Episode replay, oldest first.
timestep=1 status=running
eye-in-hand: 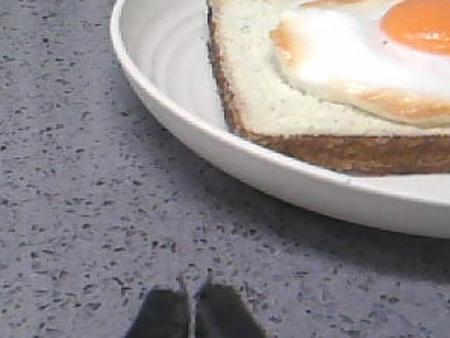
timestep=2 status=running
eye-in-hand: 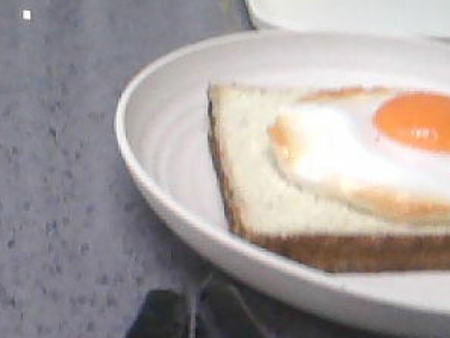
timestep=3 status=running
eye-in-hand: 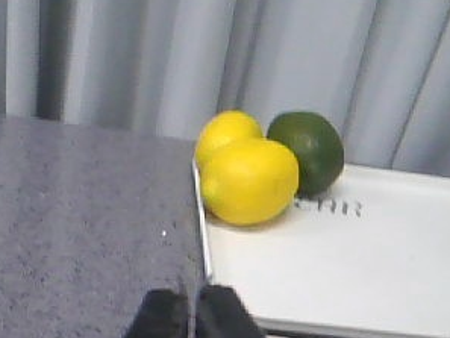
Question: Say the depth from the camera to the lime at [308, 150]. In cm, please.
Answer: 60.3

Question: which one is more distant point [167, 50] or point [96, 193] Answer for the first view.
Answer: point [167, 50]

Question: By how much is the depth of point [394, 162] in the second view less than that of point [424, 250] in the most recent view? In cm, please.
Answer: 32.4

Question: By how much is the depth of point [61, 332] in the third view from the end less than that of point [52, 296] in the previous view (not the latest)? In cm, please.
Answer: 4.7

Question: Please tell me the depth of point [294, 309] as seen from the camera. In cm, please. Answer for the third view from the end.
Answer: 18.6

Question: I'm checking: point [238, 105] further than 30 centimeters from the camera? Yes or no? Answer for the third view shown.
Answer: Yes.

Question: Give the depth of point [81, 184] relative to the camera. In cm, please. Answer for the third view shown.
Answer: 58.5

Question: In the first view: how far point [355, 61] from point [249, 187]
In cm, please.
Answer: 5.5

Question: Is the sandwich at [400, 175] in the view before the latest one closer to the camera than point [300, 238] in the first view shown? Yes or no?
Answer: No.

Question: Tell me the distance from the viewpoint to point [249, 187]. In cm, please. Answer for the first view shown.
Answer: 23.0

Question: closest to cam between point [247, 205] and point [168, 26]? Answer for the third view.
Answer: point [247, 205]

